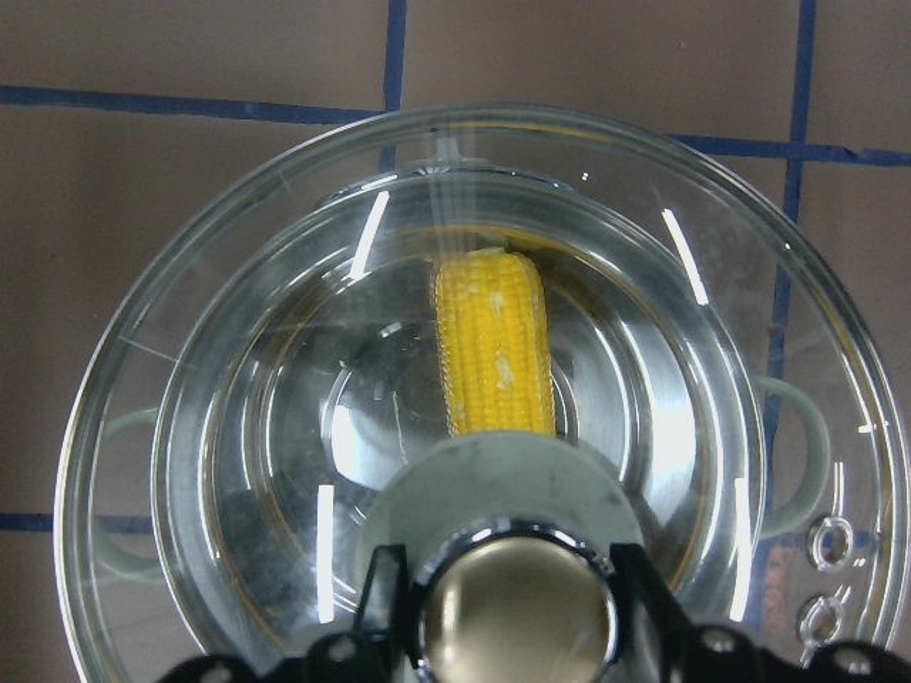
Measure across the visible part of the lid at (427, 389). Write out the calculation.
Physical size ≈ 21.5 cm
Endpoints: (77, 400), (882, 375)
Apparent size = √((882 − 77)² + (400 − 375)²) = 805 px
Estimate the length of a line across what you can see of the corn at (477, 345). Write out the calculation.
Physical size ≈ 4.7 cm
Endpoints: (438, 349), (545, 339)
Apparent size = √((545 − 438)² + (349 − 339)²) = 107 px
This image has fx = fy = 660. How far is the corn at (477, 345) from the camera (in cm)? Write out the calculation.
Depth = focal length × physical size ÷ apparent size = 660 × 4.7 ÷ 107 = 29.0 cm
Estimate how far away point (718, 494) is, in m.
0.235
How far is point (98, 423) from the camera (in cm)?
17.3
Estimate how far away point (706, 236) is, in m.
0.211
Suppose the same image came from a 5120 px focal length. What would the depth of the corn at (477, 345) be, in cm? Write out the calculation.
Depth = focal length × physical size ÷ apparent size = 5120 × 4.7 ÷ 107 = 224.9 cm
